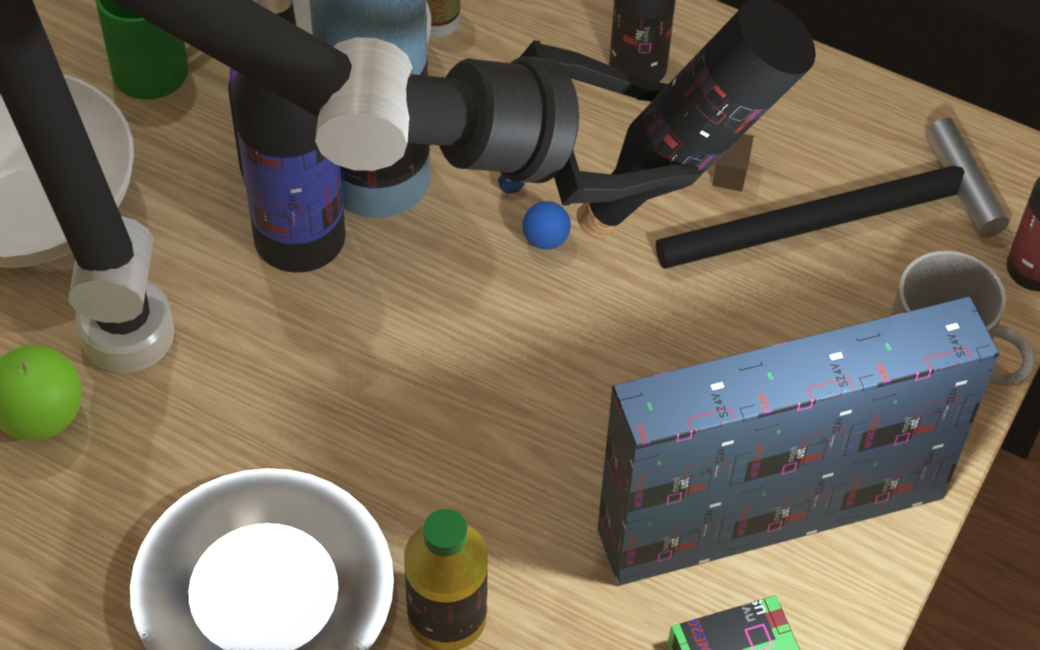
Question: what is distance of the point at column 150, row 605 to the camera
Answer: 1.51 metres

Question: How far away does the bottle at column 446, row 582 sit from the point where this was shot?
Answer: 1.43 metres

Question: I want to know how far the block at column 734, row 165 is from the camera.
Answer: 1.73 metres

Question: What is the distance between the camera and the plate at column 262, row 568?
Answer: 1.54 metres

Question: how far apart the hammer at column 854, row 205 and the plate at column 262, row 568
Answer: 0.57 metres

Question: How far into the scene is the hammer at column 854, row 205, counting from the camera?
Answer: 1.72 metres

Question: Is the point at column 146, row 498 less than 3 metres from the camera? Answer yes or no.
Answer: yes

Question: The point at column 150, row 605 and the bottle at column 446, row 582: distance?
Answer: 0.24 metres

